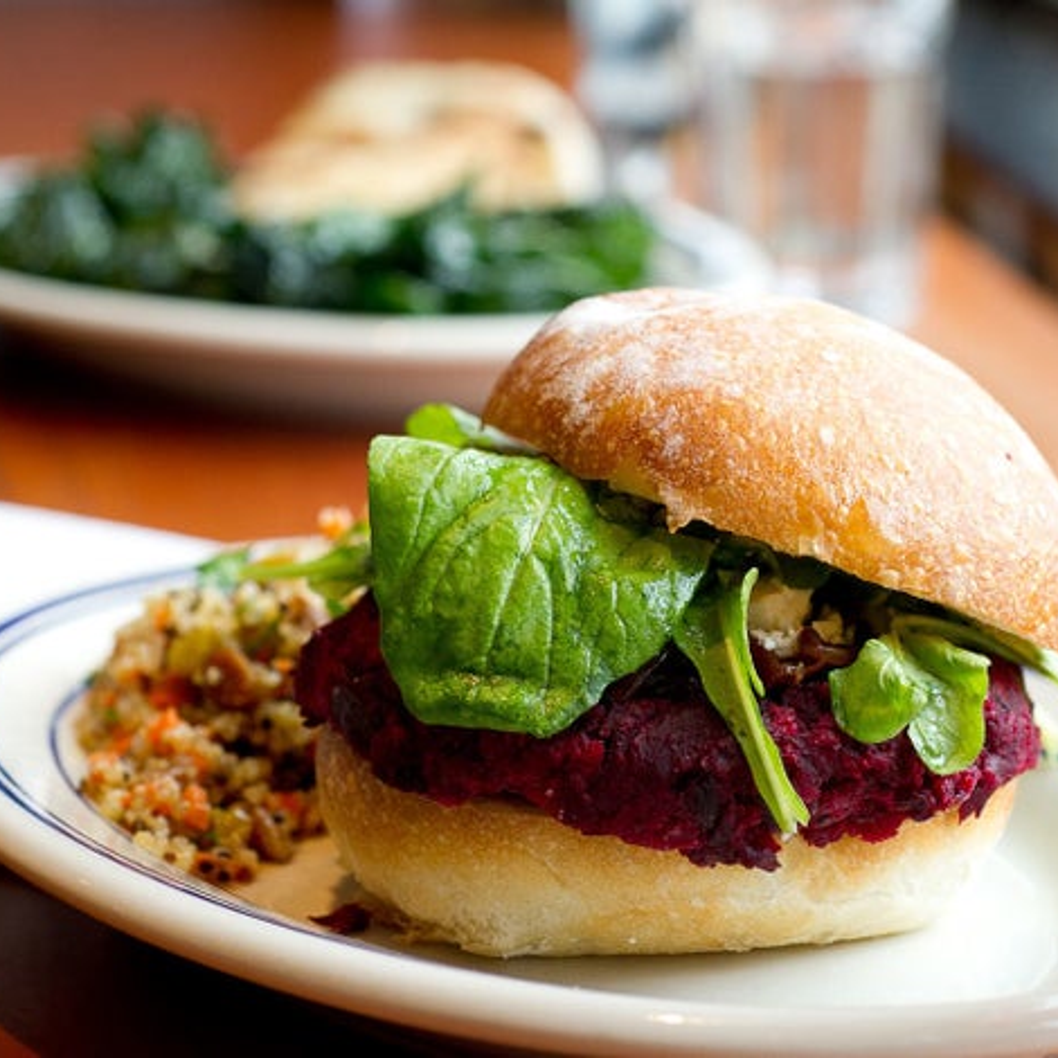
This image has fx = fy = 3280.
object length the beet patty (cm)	10.4
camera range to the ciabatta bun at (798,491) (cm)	46.9
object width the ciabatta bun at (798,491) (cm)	10.5
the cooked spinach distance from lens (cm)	82.5
